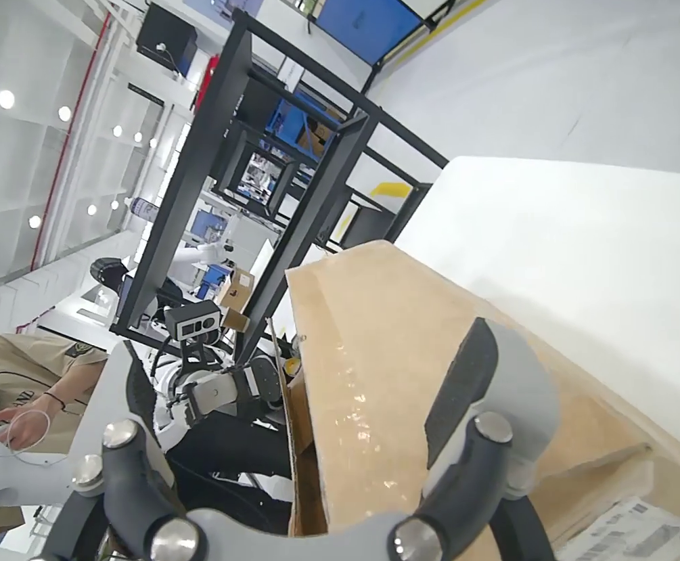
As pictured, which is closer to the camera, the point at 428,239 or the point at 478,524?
the point at 478,524

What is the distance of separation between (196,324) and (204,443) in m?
0.664

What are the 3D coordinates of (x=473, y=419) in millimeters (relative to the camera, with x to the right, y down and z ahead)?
(29, 32, 71)

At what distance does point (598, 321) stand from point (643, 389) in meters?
0.070

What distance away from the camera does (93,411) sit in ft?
0.267

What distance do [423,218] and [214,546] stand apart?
652 mm

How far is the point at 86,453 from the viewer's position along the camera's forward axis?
2.83 inches

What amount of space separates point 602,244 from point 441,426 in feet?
1.117

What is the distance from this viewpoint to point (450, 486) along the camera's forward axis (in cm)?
6.2

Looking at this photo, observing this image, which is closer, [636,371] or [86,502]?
[86,502]

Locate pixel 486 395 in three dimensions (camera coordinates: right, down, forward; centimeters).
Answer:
(3.3, 2.7, 7.4)

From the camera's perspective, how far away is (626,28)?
1283 millimetres

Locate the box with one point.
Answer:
(377, 329)

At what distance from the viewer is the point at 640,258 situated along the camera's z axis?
0.966ft

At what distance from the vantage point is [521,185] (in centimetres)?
46.6

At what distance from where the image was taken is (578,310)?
0.321m

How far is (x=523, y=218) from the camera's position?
0.436 meters

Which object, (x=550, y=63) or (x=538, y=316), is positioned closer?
(x=538, y=316)
